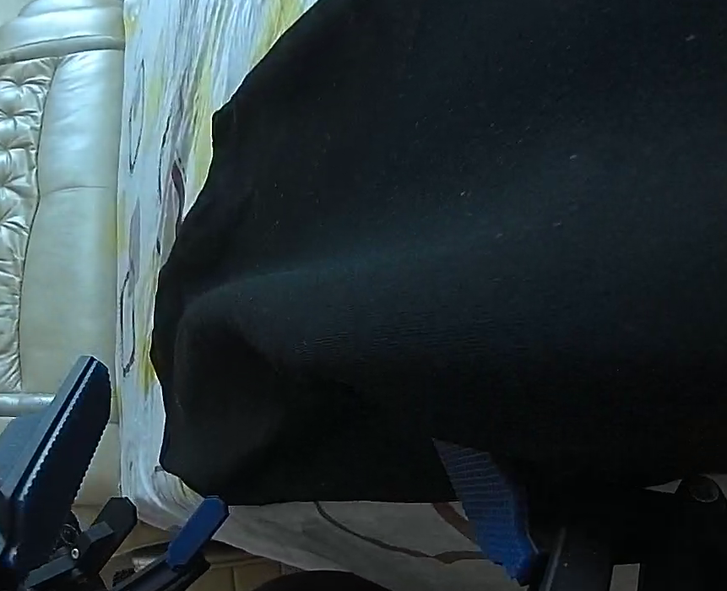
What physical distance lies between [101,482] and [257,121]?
3.622 ft

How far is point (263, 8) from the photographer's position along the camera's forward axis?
0.978 feet

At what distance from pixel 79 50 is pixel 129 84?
0.36m

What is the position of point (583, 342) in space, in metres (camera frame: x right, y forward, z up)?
(0.035, 0.077, -0.008)

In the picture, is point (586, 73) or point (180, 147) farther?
point (180, 147)

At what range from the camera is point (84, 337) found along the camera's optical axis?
44.84 inches

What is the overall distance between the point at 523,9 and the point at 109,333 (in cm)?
126.2

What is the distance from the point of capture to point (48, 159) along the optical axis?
50.72 inches

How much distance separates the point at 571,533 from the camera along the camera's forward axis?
0.248 feet

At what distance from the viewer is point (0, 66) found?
1363 mm

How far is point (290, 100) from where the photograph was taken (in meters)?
0.22

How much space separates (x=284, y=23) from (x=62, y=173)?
1313mm

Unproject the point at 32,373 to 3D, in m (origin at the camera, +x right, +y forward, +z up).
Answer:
(-0.791, 1.068, -0.217)

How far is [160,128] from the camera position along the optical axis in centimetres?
70.5

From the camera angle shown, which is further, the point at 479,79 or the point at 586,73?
the point at 479,79

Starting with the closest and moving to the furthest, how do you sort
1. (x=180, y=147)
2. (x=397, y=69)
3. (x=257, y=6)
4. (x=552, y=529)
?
(x=552, y=529) < (x=397, y=69) < (x=257, y=6) < (x=180, y=147)

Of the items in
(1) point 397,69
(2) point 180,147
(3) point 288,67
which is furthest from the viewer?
(2) point 180,147

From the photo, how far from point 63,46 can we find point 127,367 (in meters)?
1.20

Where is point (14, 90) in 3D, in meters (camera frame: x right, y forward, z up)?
(-1.159, 1.348, 0.673)

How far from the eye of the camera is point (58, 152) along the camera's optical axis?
4.264 ft

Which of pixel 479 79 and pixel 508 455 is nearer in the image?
pixel 508 455

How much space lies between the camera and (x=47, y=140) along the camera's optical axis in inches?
51.51
